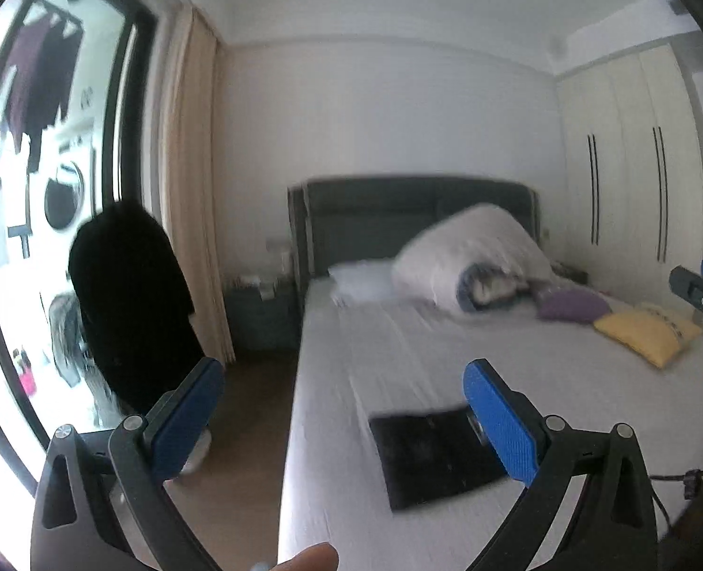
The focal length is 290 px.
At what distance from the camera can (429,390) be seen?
70.9 centimetres

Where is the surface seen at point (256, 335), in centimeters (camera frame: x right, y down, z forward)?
(-72.1, 38.3, 210.5)

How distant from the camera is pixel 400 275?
1530 mm

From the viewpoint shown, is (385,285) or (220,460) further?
(385,285)

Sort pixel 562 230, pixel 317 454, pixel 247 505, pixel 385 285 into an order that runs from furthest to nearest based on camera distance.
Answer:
pixel 562 230
pixel 385 285
pixel 247 505
pixel 317 454

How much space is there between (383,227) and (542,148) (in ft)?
5.98

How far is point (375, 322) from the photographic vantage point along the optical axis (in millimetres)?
1212

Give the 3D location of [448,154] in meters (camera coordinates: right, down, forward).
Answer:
(0.781, -1.040, 2.059)

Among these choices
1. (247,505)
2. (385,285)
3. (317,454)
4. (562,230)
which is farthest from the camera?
(562,230)

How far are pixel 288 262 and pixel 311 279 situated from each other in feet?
0.90

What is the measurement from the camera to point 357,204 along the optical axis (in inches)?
77.31

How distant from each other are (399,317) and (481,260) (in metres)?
0.43

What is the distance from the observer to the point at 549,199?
218.6 centimetres

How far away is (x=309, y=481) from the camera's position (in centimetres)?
43.3

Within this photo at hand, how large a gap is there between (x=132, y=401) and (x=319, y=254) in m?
1.55

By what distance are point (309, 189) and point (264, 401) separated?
4.817ft

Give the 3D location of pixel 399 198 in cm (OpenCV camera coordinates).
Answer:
(33.7, -61.4, 196.2)

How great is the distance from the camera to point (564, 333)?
89.0 centimetres

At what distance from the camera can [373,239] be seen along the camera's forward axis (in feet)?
6.62

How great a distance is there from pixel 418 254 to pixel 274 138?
56.86 inches

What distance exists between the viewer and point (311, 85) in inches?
73.57

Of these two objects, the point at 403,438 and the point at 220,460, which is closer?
the point at 403,438

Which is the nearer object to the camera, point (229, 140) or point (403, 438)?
point (403, 438)
